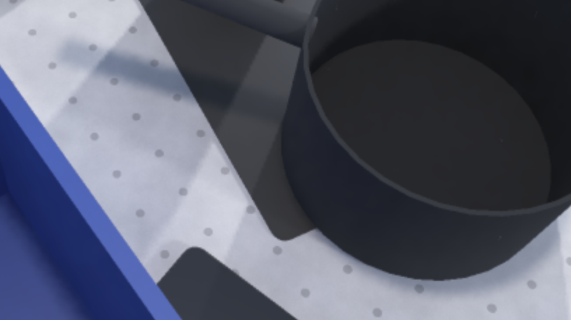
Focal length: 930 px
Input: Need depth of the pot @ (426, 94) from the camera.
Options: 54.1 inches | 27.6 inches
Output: 27.6 inches
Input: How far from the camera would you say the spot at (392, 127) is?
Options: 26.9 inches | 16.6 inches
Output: 26.9 inches
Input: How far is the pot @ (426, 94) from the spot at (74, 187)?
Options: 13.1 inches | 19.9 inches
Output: 13.1 inches
